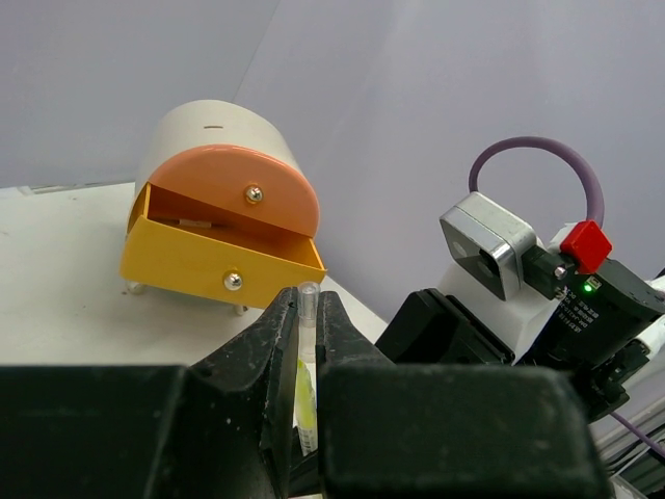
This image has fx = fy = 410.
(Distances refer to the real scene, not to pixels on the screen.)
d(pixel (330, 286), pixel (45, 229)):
498 millimeters
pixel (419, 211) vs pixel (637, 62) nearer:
pixel (637, 62)
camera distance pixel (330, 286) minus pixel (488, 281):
634 millimeters
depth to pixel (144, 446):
31 millimeters
